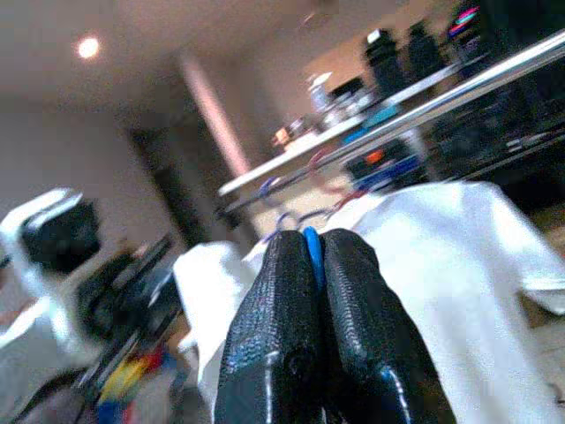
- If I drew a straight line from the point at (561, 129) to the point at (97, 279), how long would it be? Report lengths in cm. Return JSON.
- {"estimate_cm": 107.0}
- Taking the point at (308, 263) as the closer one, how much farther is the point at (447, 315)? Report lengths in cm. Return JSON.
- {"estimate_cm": 47.6}
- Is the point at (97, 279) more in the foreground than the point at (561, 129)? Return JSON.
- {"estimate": true}
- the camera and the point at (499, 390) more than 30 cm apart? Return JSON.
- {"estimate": true}
